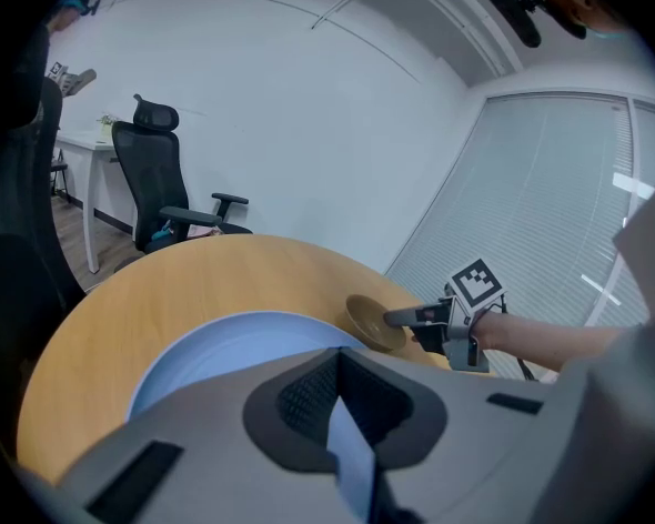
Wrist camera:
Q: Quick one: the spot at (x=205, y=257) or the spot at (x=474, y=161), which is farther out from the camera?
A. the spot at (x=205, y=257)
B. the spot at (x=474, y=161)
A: B
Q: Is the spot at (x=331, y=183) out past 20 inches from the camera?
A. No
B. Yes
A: B
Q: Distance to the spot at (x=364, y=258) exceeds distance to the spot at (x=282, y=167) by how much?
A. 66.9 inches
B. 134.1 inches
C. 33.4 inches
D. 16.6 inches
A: D
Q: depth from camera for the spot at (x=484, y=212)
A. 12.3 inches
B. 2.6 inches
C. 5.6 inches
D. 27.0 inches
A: D
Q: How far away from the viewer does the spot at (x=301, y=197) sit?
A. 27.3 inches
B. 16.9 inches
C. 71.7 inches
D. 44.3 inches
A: D
